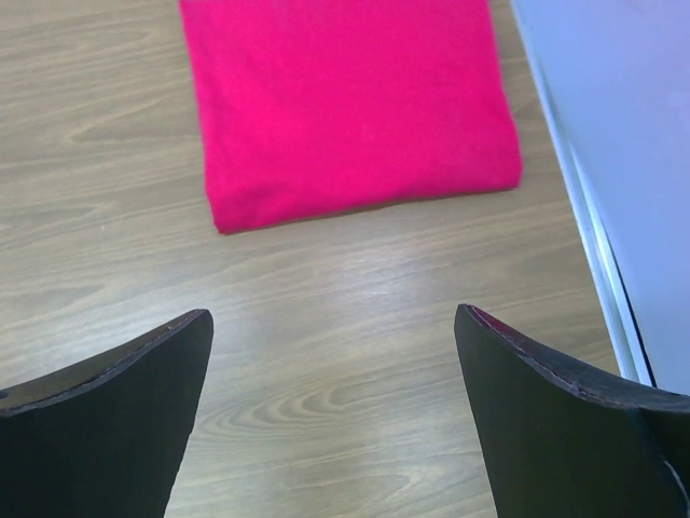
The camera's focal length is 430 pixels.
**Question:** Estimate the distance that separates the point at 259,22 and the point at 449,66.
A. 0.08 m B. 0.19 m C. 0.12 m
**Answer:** B

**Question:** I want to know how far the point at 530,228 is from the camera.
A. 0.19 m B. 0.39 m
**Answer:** B

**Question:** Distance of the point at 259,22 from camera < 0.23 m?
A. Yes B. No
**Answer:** B

